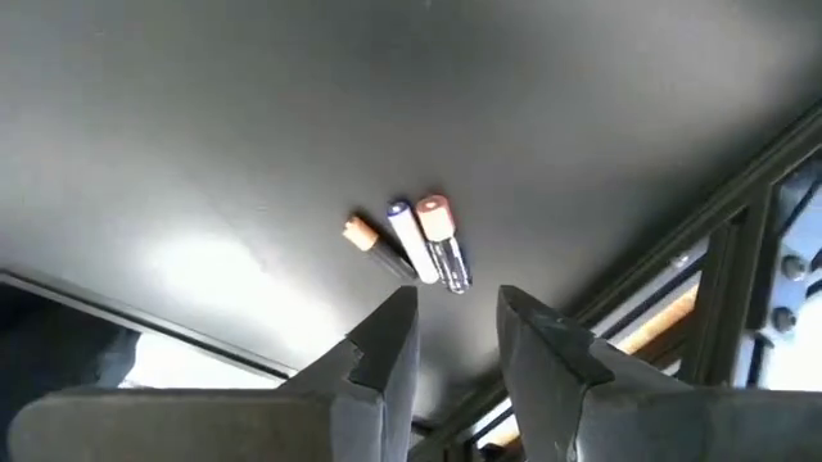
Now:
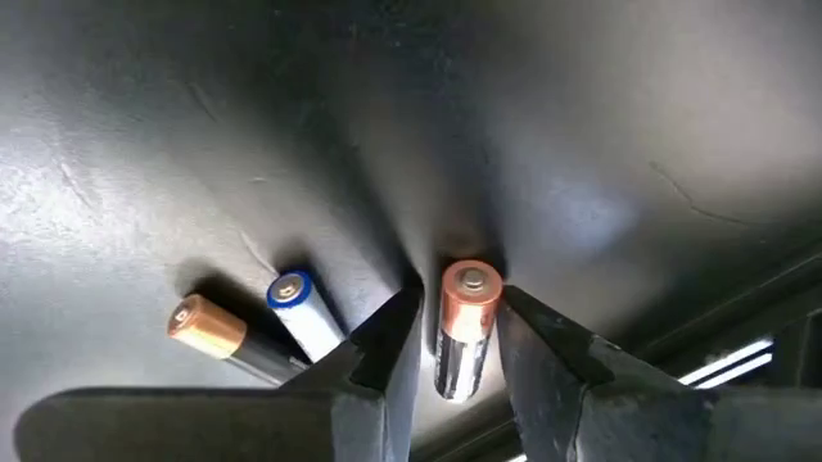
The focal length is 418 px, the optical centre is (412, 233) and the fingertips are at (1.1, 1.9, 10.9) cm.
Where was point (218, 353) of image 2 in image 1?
[363, 247]
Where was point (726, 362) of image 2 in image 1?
[684, 264]
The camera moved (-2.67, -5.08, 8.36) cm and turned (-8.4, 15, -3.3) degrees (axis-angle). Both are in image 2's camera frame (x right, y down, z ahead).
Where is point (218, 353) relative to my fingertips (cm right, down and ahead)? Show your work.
Same point in image 1: (363, 247)
Lens distortion: small
Corrected for the turn = (363, 247) rotated by (8.4, -15, 3.3) degrees = (246, 178)
Parallax in y = 178 - 353 = -175 px
Pixels from centre = 178 - 233 = -55 px
Depth = (focal length * move down - pixels from centre * move ahead) / parallax = (418 * (-5.08) - (-55) * 8.36) / (-175) = (-2123.44 - (-459.8)) / (-175) = -1663.64 / (-175) = 9.5 cm
Right of the camera = (x - centre x) * depth / focal length = (218 - 412) * 9.5 / 418 = -4.4 cm
Down from the camera = (y - centre y) * depth / focal length = (353 - 233) * 9.5 / 418 = 2.7 cm
From the fingertips = (right, down, depth) - fingertips = (-4.4, 2.7, 9.5) - (1.1, 1.9, 10.9) = (-5.5, 0.8, -1.4) cm
Is that point where the fingertips would close? no
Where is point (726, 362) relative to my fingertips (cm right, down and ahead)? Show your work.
Same point in image 1: (684, 264)
Lens distortion: small
Corrected for the turn = (684, 264) rotated by (8.4, -15, 3.3) degrees = (548, 213)
Parallax in x = 548 - 726 = -178 px
Pixels from centre = 548 - 412 = 136 px
Depth = (focal length * move right - pixels from centre * move ahead) / parallax = (418 * (-2.67) - 136 * 8.36) / (-178) = (-1116.06 - 1136.96) / (-178) = -2253.02 / (-178) = 12.7 cm
Right of the camera ≈ 9.7 cm
Down from the camera ≈ 4.0 cm
From the fingertips = (right, down, depth) - fingertips = (9.7, 4.0, 12.7) - (1.1, 1.9, 10.9) = (8.6, 2.1, 1.8) cm
Is that point where the fingertips would close? no
